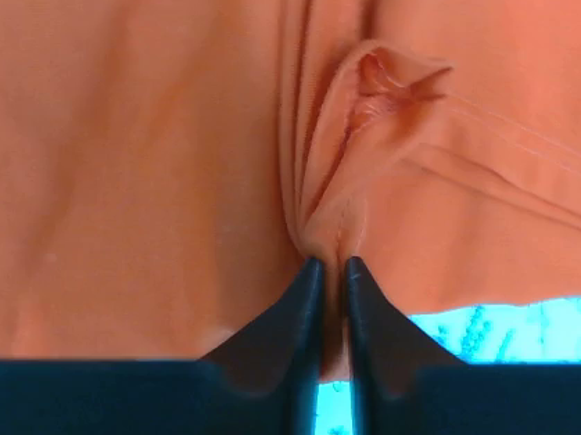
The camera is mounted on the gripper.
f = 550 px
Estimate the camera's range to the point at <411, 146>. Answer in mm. 158 mm
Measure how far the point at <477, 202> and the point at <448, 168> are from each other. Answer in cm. 1.8 cm
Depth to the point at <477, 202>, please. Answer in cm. 18.7 cm
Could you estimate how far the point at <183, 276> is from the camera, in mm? 167 mm
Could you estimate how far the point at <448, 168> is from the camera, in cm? 18.0 cm
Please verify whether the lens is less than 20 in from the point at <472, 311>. yes
